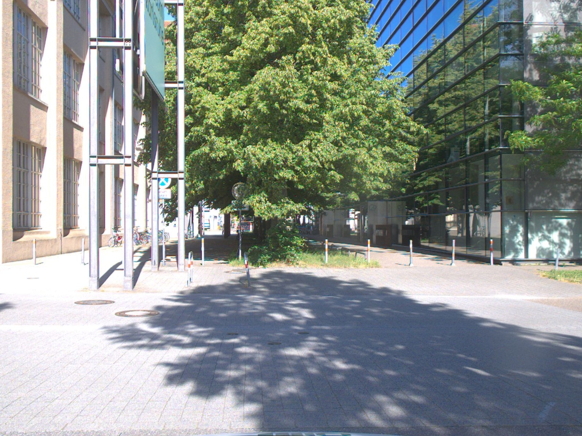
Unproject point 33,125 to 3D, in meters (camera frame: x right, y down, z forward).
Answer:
(-10.93, -3.74, 24.59)

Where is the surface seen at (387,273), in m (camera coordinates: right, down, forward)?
(3.06, 1.68, 18.79)

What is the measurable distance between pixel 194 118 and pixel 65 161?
1103cm

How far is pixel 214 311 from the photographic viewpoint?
419 inches

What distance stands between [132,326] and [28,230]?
16991 millimetres

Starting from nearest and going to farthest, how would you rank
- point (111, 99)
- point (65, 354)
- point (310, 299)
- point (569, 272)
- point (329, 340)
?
point (65, 354) < point (329, 340) < point (310, 299) < point (569, 272) < point (111, 99)

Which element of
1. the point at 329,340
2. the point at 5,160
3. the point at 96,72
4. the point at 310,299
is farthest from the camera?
the point at 5,160

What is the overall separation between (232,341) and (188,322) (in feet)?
5.47

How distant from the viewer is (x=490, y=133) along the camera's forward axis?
91.8ft

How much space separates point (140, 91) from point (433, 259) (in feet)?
42.9

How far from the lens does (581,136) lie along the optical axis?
1900cm

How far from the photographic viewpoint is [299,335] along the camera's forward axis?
858cm

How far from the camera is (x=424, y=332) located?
877 cm

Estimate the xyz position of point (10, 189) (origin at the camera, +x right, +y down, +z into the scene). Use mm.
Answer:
(-10305, -1012, 21241)

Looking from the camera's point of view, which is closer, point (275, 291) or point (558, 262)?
point (275, 291)

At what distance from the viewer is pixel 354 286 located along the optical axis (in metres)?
15.7

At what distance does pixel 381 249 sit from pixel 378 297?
18.1 metres

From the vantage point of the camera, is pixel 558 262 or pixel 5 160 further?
pixel 5 160

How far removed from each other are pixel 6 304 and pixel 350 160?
12244 millimetres

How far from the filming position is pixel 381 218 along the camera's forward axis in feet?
127

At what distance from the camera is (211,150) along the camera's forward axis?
62.2 feet

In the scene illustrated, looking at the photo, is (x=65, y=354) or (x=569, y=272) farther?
(x=569, y=272)

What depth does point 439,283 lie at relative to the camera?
54.4 feet
